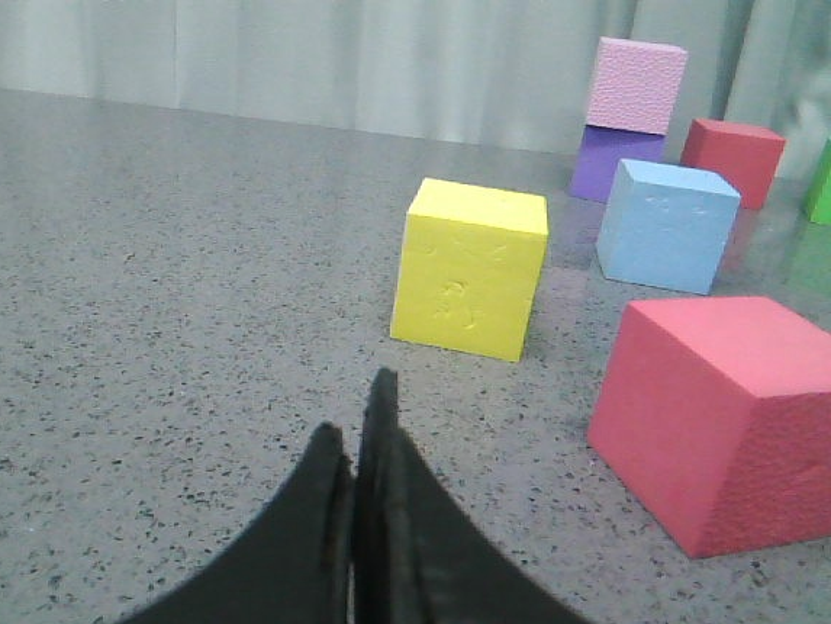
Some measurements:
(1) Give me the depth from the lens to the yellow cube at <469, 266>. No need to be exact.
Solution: approx. 31 cm
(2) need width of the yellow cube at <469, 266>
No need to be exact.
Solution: approx. 6 cm
